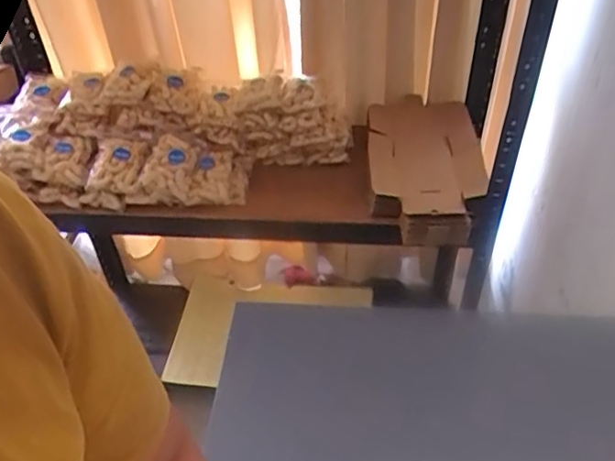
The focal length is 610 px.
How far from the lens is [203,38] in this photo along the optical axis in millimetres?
1046

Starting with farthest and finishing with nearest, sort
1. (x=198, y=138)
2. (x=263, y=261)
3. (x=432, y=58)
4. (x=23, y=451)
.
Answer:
(x=263, y=261)
(x=198, y=138)
(x=432, y=58)
(x=23, y=451)

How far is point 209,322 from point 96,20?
29.50 inches

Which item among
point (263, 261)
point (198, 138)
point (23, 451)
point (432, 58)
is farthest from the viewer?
point (263, 261)

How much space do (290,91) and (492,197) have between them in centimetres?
36.0

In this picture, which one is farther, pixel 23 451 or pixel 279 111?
pixel 279 111

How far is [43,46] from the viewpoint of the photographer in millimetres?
1112

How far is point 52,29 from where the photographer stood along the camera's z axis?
1097 millimetres

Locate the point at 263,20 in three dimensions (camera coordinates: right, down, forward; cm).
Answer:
(-7.3, -34.9, 102.1)

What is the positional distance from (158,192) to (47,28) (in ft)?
1.260

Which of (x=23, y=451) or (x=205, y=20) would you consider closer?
(x=23, y=451)

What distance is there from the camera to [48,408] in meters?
0.247

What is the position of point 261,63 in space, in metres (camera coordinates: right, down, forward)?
(-0.079, -0.289, 1.065)

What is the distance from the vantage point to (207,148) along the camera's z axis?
1.034m

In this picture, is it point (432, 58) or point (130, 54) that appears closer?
point (432, 58)

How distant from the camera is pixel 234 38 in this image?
3.475 feet

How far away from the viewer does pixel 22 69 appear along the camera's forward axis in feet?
3.604

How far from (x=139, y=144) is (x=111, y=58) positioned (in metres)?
0.213

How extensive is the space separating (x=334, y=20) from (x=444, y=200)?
331 millimetres

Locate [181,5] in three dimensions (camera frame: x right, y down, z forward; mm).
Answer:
(-210, -374, 1027)

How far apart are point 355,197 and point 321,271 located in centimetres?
53.3

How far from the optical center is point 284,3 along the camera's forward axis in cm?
101.3

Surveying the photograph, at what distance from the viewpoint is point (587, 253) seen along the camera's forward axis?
3.854 feet
